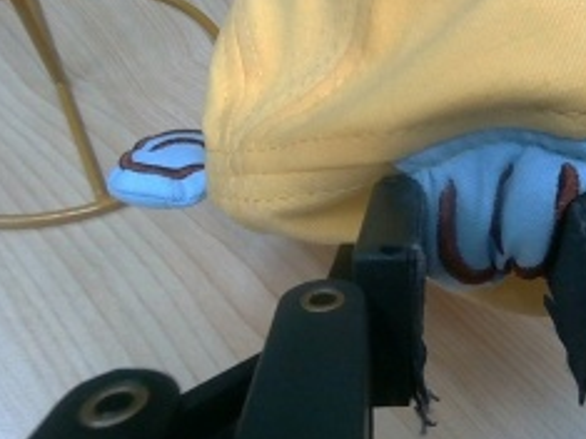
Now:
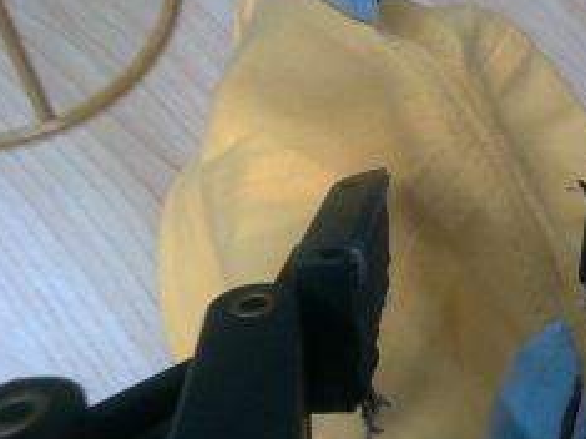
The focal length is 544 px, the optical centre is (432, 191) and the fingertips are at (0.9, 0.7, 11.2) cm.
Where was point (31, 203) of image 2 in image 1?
[77, 278]
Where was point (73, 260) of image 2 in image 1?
[115, 337]
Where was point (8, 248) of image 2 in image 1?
[48, 324]
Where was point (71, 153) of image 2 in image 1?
[122, 230]
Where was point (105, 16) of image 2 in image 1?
[166, 109]
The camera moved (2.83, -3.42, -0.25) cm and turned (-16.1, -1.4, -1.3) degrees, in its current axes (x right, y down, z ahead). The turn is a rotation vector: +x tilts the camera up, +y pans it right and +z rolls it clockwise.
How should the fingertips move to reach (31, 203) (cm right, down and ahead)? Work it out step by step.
In image 1: (77, 278)
Lens distortion: small
Without the rotation = (77, 278) rotated by (16.1, 1.4, 1.3) degrees = (97, 116)
Parallax in y = 116 - 203 = -87 px
Pixels from centre = 116 - 191 = -75 px
Depth = (focal length * move down - pixels from centre * move ahead) / parallax = (544 * (-3.42) - (-75) * (-0.25)) / (-87) = (-1860.48 - 18.75) / (-87) = -1879.23 / (-87) = 21.6 cm
Right of the camera ~ -16.1 cm
Down from the camera ~ 0.5 cm
Offset = (right, down, depth) - fingertips = (-16.1, 0.5, 21.6) - (0.9, 0.7, 11.2) = (-17.0, -0.2, 10.4) cm
Between the fingers? no
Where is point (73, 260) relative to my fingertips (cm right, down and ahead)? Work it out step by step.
In image 1: (115, 337)
Lens distortion: small
Without the rotation = (115, 337) rotated by (16.1, 1.4, 1.3) degrees = (141, 173)
Parallax in y = 173 - 260 = -87 px
Pixels from centre = 173 - 191 = -18 px
Depth = (focal length * move down - pixels from centre * move ahead) / parallax = (544 * (-3.42) - (-18) * (-0.25)) / (-87) = (-1860.48 - 4.5) / (-87) = -1864.98 / (-87) = 21.4 cm
Right of the camera ~ -14.3 cm
Down from the camera ~ 2.8 cm
Offset = (right, down, depth) - fingertips = (-14.3, 2.8, 21.4) - (0.9, 0.7, 11.2) = (-15.2, 2.1, 10.2) cm
Between the fingers? no
